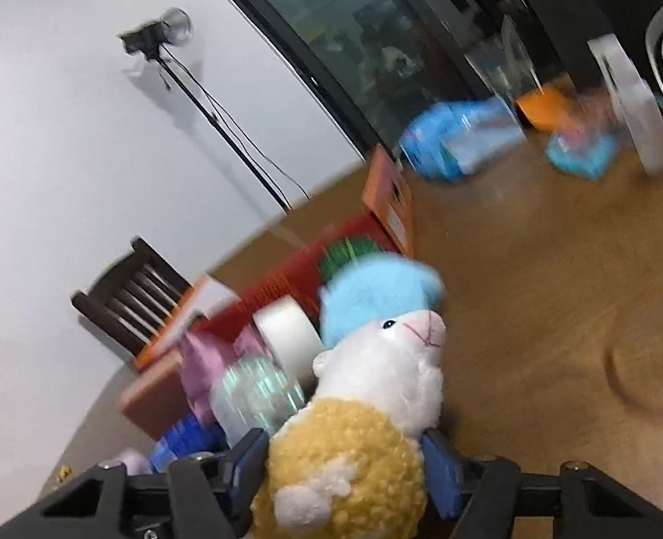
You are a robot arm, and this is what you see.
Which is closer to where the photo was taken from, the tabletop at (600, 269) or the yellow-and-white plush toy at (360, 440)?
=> The yellow-and-white plush toy
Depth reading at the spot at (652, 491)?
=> Around 3.8 in
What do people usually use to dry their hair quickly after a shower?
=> A hair dryer
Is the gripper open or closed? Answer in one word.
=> Open
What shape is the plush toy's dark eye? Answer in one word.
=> Round
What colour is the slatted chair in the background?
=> The chair is dark brown.
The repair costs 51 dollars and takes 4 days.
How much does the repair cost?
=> 51 dollars
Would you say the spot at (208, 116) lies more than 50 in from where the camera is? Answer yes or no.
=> Yes
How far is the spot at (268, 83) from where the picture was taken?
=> Around 72.3 in
